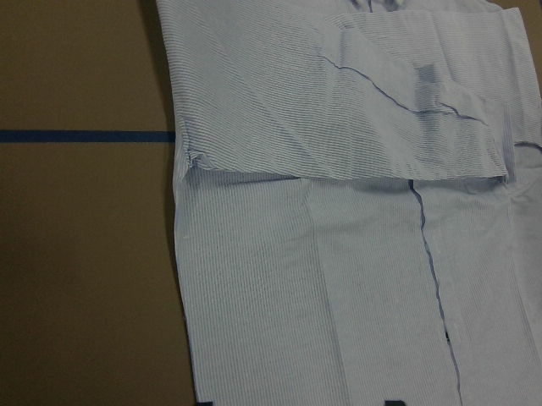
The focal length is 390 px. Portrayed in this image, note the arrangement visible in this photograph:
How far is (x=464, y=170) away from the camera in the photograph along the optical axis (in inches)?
18.11

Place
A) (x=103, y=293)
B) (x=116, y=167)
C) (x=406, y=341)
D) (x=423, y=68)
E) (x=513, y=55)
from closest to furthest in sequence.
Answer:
1. (x=103, y=293)
2. (x=116, y=167)
3. (x=406, y=341)
4. (x=423, y=68)
5. (x=513, y=55)

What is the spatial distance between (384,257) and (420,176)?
3.93 inches

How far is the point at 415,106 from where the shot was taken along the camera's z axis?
46.3cm

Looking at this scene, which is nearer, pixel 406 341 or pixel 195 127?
pixel 195 127

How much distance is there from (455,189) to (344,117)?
167 mm

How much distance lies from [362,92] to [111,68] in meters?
0.25

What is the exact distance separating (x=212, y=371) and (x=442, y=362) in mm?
236

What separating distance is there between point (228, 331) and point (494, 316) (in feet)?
1.01

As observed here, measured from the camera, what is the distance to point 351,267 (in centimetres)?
37.3

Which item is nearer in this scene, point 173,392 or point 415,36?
point 173,392

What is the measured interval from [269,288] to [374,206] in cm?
14.1

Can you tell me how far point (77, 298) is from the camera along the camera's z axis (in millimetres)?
283

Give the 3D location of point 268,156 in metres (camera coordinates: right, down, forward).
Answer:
(-0.003, -0.043, 0.348)

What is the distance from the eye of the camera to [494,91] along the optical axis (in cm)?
52.8

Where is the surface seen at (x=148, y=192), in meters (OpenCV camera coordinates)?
(-0.100, -0.010, 0.320)

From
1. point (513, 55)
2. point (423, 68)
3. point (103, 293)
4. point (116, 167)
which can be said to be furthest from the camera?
point (513, 55)

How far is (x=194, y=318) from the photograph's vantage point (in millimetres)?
308

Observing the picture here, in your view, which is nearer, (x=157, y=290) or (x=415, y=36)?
(x=157, y=290)

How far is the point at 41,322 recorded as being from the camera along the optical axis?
0.889 feet

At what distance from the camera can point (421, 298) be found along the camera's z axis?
400 mm

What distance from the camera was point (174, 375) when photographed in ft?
0.97

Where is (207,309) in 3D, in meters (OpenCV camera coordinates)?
(-0.051, 0.084, 0.314)
